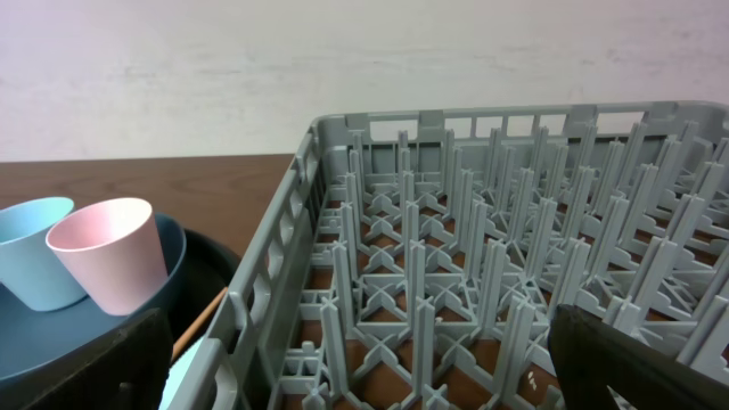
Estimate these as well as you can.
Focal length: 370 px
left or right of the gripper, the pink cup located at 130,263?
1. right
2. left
2.
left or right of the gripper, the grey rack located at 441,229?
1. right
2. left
1.
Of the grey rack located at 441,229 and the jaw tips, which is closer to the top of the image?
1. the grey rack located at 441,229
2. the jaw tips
1.
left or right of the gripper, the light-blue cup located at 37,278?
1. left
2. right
1.
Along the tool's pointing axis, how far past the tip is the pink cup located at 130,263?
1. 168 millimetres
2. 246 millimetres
1.
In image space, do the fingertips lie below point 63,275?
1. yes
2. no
1.
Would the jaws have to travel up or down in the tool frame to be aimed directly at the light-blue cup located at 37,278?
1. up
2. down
2.
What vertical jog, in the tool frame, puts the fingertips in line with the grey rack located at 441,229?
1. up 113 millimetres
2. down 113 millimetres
2.
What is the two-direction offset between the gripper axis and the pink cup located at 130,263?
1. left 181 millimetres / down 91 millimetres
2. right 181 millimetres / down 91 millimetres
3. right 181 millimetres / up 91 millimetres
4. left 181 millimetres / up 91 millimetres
1.
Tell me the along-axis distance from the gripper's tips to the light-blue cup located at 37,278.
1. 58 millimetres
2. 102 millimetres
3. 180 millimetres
3.
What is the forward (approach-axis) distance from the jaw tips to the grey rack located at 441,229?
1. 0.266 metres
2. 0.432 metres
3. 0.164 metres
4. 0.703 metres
1.
